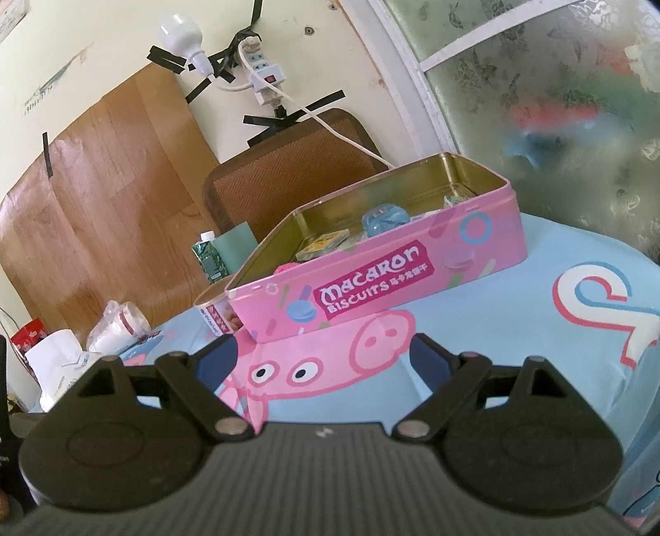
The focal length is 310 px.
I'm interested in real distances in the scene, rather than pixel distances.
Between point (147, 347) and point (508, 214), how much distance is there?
1.860 ft

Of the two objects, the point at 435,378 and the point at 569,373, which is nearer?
the point at 435,378

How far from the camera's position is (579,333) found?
140 mm

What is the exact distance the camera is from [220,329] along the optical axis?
36.5 centimetres

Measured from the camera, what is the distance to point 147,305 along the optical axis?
2.062ft

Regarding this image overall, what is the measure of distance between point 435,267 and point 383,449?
0.208 meters

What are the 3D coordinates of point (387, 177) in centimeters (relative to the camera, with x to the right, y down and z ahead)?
(10.4, -15.1, 49.6)

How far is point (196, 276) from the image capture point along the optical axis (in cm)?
62.9

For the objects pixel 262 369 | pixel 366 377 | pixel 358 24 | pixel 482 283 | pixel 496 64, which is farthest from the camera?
pixel 358 24

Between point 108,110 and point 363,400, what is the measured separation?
28.18 inches

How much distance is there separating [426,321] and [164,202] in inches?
22.32

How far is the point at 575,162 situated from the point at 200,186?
65.6cm

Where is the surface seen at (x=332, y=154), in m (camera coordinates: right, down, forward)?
(0.013, -0.220, 0.579)

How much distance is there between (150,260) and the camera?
602mm

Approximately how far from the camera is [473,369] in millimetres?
79

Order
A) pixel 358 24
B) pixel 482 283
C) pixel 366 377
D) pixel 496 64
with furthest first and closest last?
pixel 358 24
pixel 496 64
pixel 482 283
pixel 366 377

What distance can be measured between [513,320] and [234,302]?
0.814ft

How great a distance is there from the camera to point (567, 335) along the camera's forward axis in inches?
5.70

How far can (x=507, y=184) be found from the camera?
20.7cm

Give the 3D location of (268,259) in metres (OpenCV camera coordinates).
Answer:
(-0.078, -0.010, 0.415)

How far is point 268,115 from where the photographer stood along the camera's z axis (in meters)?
0.561

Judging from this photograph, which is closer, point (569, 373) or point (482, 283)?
point (569, 373)

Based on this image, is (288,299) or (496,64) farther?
(496,64)
